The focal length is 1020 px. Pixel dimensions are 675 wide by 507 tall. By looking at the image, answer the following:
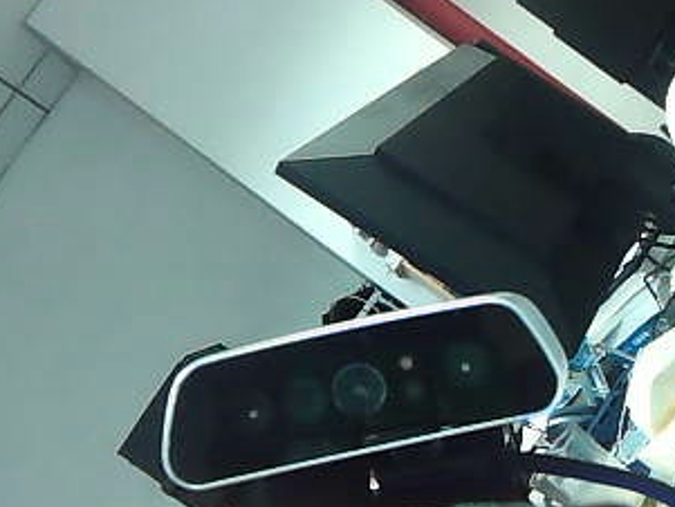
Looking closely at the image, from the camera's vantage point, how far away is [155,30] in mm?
3377

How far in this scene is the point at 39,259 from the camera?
357.9 centimetres

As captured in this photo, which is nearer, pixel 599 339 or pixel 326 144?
pixel 326 144

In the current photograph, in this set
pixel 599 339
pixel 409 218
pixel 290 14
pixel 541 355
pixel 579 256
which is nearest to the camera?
pixel 541 355

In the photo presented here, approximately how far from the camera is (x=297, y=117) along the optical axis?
10.844ft

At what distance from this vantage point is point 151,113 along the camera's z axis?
3.350 metres

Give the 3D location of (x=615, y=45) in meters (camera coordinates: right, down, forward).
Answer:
(0.461, -0.344, 1.690)

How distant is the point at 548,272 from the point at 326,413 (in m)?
0.910

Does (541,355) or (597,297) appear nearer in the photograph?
(541,355)

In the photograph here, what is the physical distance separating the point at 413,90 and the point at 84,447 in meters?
2.532

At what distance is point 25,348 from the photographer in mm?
3545

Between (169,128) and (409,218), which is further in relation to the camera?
(169,128)

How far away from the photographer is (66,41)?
3.400 metres

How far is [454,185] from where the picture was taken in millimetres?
1094

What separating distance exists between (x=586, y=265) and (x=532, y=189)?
108mm

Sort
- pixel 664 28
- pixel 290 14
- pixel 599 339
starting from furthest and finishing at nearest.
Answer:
pixel 290 14, pixel 599 339, pixel 664 28

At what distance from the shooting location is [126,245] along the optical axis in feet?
11.651

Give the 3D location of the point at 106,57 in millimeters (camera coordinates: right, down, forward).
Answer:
(-724, -616, 3382)

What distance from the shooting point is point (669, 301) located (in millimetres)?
1309

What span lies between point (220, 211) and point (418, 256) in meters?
2.540

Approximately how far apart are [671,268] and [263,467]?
1349mm

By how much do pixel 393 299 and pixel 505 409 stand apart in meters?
3.004

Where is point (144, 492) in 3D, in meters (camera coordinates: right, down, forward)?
(-0.641, 0.798, 3.428)
